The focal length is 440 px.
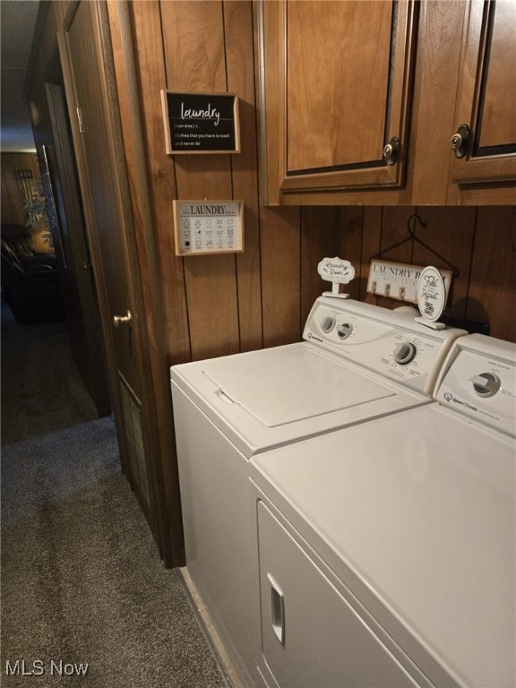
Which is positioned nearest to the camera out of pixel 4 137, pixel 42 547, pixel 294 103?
pixel 294 103

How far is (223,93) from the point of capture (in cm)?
136

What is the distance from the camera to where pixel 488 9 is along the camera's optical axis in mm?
737

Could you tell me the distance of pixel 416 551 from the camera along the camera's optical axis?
0.66 meters

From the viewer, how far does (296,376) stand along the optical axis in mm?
1328

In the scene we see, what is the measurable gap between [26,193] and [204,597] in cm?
851

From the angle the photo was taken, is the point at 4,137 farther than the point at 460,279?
Yes

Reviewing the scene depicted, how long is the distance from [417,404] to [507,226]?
0.51 meters

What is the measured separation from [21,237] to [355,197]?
26.8 ft

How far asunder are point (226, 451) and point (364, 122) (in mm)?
847

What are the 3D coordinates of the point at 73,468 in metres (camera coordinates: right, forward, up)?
(-1.02, 2.45, -0.70)

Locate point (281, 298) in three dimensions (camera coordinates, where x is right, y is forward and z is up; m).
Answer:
(0.09, 1.69, 0.17)

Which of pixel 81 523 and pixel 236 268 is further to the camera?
pixel 81 523

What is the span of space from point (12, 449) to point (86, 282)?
1111 millimetres

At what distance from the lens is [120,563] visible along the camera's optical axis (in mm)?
1809

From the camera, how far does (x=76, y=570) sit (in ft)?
5.82

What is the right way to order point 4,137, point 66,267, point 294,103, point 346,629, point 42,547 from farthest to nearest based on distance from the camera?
point 4,137 → point 66,267 → point 42,547 → point 294,103 → point 346,629

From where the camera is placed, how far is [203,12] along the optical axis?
1.30m

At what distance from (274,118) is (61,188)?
194 cm

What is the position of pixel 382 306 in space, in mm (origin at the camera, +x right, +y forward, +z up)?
(445, 1579, 133)

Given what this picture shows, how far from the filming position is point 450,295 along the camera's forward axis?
1.33 metres

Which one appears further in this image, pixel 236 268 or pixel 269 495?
pixel 236 268

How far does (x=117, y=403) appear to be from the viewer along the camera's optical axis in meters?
2.22
